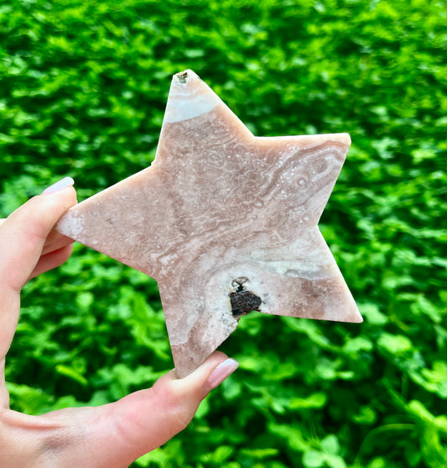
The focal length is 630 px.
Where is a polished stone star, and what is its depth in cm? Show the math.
Position in the image: (223, 222)
Edge pixels: (135, 174), (359, 315)
Apparent size = sqrt((359 - 135)**2 + (315 - 174)**2) = 265 px
Real size ~ 9.8 cm
Distance from the camera = focal length * real size / apparent size = 630 * 9.8 / 265 = 23.3 cm
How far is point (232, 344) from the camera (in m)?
0.305
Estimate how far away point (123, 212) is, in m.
0.230
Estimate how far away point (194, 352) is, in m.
0.237
